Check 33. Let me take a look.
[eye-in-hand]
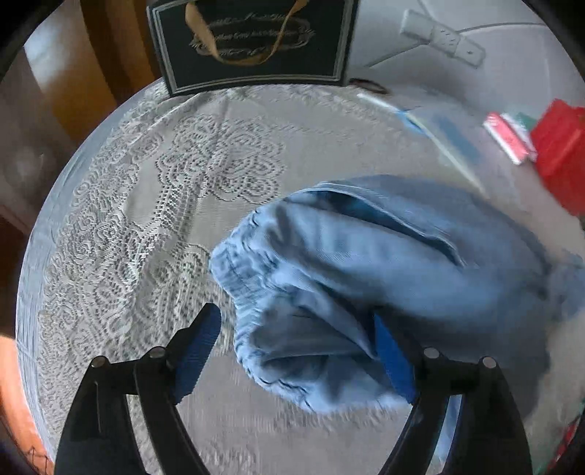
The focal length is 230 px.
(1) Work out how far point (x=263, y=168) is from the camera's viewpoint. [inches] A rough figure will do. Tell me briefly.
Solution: Somewhere near 8 inches.
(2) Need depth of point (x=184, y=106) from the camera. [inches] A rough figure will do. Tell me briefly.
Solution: Roughly 10 inches.
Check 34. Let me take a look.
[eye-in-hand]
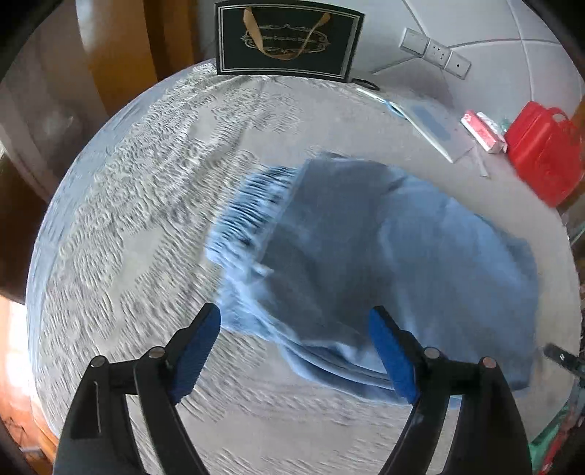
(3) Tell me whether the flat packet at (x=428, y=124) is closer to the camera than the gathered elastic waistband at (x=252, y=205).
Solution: Nope.
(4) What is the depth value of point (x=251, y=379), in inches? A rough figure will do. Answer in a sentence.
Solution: I'd estimate 6 inches.
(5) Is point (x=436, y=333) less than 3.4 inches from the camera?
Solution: Nope.
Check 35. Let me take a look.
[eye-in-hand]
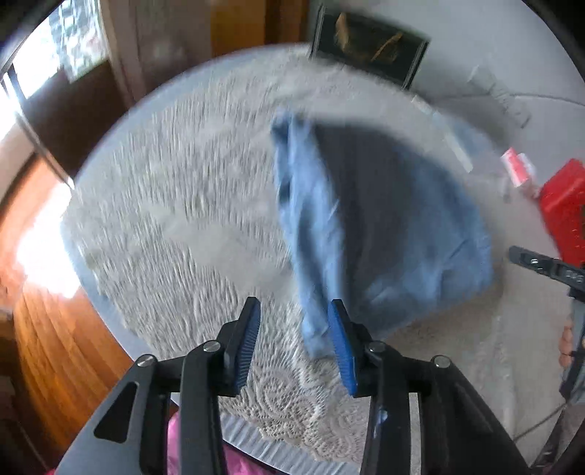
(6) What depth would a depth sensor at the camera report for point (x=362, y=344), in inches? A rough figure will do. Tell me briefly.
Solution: 3 inches, roughly.
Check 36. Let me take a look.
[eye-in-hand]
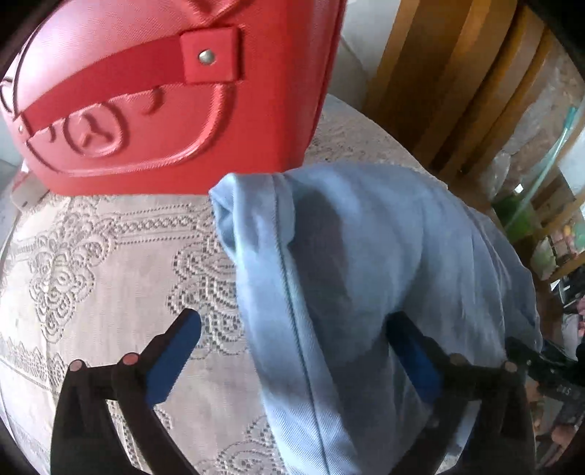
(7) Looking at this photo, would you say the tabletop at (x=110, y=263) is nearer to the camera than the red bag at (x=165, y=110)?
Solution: Nope.
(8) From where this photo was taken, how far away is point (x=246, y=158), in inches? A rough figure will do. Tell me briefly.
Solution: Estimated at 6 inches.
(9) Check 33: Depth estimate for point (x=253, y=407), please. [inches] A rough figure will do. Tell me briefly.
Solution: About 5 inches.
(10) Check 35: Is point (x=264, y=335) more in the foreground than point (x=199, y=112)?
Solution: Yep.
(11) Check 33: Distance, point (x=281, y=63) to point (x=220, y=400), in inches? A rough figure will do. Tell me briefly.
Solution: roughly 15 inches
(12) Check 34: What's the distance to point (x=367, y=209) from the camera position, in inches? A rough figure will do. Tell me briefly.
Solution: Depth: 7 inches.
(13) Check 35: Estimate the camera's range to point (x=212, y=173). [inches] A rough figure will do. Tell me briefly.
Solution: 10 inches, roughly.
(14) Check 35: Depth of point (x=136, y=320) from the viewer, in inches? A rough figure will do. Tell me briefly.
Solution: Maybe 7 inches.
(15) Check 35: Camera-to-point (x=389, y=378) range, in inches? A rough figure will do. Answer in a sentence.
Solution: I'd estimate 2 inches.
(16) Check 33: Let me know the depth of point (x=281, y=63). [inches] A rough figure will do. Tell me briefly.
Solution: Depth: 9 inches.
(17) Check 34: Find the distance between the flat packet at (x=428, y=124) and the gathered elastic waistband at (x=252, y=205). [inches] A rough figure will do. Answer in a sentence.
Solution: I get 14 inches.
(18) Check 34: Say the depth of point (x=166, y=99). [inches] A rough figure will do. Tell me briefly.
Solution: Around 11 inches.
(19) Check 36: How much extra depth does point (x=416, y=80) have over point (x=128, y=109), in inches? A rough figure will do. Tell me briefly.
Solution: Just about 9 inches.
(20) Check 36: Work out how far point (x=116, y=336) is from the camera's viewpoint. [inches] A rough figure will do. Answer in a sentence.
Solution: It's roughly 5 inches from the lens.
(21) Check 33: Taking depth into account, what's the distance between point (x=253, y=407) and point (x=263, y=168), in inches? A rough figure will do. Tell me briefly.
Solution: About 8 inches, straight-line.
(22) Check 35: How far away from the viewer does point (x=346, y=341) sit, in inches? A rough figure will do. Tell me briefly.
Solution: About 3 inches from the camera.
